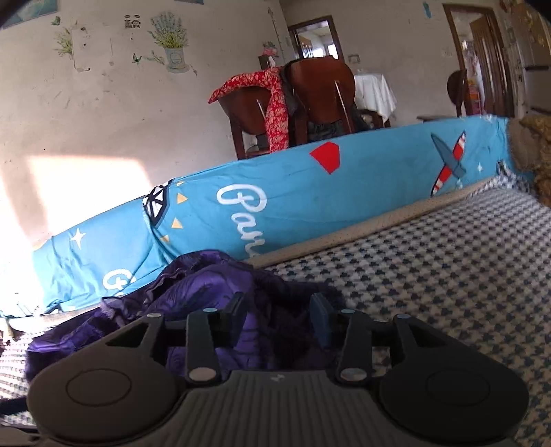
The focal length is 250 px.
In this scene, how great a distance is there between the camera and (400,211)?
46.5 cm

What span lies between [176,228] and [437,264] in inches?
17.11

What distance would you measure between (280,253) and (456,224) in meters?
0.33

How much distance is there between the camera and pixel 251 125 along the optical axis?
1.35m

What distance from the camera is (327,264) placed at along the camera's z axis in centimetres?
40.2

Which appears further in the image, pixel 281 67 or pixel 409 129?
pixel 281 67

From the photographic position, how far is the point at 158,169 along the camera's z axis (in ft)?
3.79

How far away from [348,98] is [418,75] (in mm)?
2729

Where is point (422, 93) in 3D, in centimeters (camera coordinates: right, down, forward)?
(195.1, -196.7, 264.7)

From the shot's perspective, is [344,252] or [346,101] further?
[346,101]

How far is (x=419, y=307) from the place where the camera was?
28.1 centimetres

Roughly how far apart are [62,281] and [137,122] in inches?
35.74

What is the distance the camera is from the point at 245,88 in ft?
3.76

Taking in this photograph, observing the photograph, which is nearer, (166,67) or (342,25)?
(166,67)

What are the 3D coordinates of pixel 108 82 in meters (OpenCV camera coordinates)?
(-0.777, -0.724, 0.826)

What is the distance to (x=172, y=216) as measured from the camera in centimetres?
43.1

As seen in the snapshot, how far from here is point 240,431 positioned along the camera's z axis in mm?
38

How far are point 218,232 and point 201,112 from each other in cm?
121.5

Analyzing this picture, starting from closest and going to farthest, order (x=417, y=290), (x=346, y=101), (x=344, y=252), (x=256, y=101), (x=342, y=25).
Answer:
(x=417, y=290) → (x=344, y=252) → (x=346, y=101) → (x=256, y=101) → (x=342, y=25)

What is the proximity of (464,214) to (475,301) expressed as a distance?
0.23m

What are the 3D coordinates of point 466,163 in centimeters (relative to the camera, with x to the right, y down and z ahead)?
(45.5, -18.2, 47.4)

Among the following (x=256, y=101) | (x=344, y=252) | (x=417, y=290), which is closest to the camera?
(x=417, y=290)

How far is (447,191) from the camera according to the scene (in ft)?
1.57
